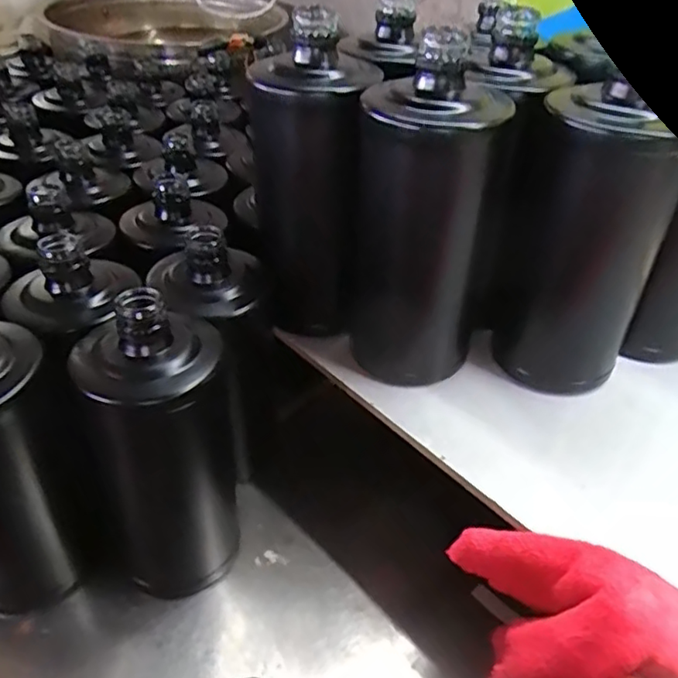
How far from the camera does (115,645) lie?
1.183 ft

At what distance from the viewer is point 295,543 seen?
0.422 meters

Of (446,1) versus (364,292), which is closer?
(364,292)

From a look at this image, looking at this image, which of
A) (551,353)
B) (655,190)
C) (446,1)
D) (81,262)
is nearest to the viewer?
(655,190)

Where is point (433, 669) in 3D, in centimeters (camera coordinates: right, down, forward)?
(5.7, 20.0, 36.1)

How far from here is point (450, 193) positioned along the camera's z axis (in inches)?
12.58

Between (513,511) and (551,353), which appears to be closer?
(513,511)

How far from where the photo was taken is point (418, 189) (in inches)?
12.85

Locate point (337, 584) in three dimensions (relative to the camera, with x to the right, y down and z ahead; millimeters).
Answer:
(-1, 164, 397)

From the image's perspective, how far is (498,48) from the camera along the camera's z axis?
0.348 meters

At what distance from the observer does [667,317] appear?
1.294 feet

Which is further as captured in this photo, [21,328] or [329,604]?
[329,604]

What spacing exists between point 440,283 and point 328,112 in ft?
0.387

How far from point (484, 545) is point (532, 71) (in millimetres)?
273

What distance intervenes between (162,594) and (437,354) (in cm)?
23.2

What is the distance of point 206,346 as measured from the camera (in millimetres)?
328

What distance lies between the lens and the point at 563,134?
0.999 feet

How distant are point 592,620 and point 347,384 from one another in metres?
0.193

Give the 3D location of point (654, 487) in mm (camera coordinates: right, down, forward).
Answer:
(176, 83, 333)

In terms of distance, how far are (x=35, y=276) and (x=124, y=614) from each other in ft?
0.715

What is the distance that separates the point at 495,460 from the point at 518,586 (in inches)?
2.78

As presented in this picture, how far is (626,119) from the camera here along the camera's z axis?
298 millimetres

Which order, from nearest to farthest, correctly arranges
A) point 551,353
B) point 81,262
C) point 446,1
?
point 81,262 → point 551,353 → point 446,1
